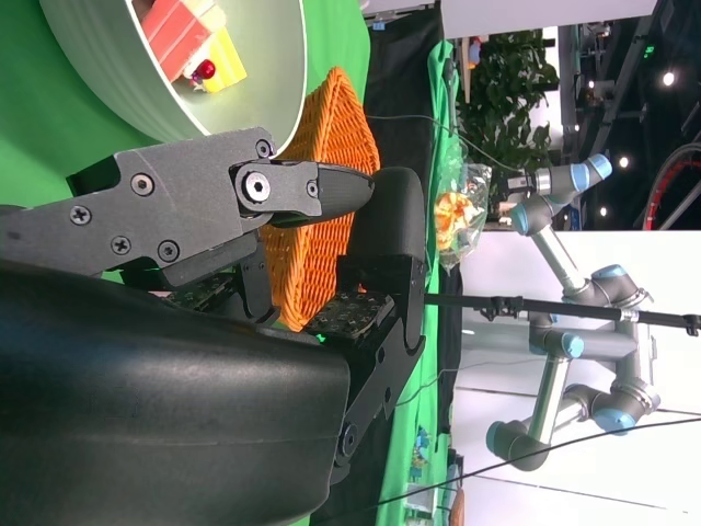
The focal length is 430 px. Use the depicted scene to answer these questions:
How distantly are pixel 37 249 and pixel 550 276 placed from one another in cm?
207.4

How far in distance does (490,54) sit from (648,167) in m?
2.71

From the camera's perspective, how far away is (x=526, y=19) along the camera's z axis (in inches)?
91.40

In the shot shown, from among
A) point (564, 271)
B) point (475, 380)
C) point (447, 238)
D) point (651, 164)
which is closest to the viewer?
point (447, 238)

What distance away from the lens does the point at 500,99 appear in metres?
4.15

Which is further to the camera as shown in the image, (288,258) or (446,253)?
(446,253)

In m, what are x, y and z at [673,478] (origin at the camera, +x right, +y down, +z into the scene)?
(1.270, 0.867, 1.687)

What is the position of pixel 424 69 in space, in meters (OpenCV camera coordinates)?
(0.178, -0.501, 1.104)

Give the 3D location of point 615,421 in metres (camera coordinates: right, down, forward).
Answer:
(0.911, 0.561, 1.480)

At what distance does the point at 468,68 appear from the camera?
2.99 m

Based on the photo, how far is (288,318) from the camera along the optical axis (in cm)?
35.4

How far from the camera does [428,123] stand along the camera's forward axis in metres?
1.06

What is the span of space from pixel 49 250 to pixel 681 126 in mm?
5954

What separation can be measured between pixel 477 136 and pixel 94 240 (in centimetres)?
442.1

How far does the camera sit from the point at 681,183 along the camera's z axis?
461.5cm

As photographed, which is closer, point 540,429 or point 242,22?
point 242,22

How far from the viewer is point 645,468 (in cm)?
172.0

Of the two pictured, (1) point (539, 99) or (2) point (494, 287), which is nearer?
(2) point (494, 287)

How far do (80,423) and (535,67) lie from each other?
16.070 feet

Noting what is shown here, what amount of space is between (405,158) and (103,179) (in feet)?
3.26

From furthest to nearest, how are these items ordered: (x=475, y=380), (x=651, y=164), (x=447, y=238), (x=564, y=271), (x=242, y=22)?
(x=651, y=164) > (x=475, y=380) > (x=564, y=271) > (x=447, y=238) > (x=242, y=22)

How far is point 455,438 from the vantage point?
1915mm

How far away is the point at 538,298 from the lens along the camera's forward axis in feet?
6.28
